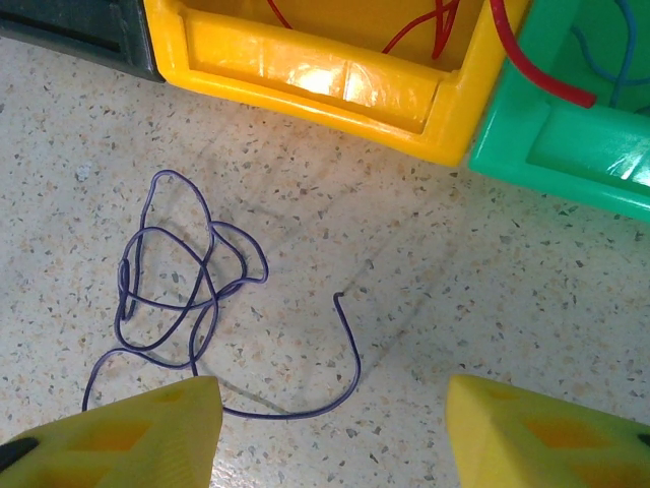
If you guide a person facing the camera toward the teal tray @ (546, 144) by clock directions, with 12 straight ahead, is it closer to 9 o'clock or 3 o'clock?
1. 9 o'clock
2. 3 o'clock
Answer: 1.
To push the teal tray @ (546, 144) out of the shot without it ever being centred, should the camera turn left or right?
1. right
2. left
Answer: 2.
